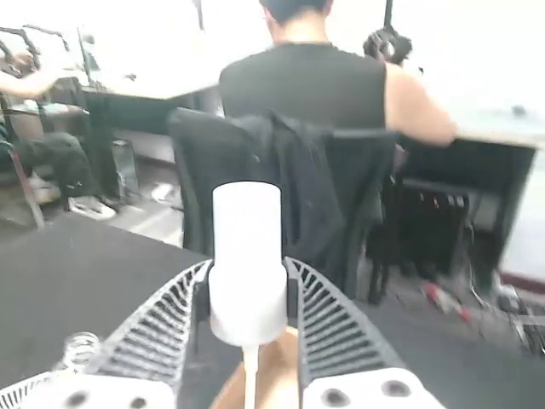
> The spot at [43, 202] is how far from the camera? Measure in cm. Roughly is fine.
204 cm
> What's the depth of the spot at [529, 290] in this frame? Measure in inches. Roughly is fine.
59 in
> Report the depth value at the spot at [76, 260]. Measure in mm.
593 mm
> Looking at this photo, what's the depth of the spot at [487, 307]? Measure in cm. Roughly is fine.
142 cm
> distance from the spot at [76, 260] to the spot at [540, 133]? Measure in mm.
1285 mm
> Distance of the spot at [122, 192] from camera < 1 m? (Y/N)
N
